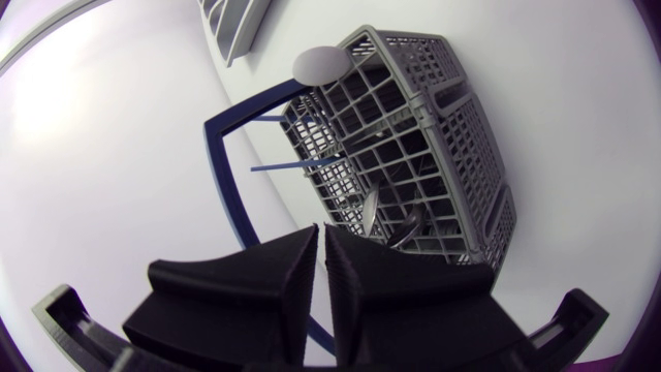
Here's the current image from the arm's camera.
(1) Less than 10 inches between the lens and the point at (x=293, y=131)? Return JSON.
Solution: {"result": true}
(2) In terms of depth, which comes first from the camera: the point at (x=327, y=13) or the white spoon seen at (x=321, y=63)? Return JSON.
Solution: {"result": "white spoon seen at (x=321, y=63)"}
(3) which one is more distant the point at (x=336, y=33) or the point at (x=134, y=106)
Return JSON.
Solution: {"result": "point at (x=134, y=106)"}
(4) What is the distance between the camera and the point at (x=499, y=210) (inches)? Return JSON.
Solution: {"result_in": 5.9}
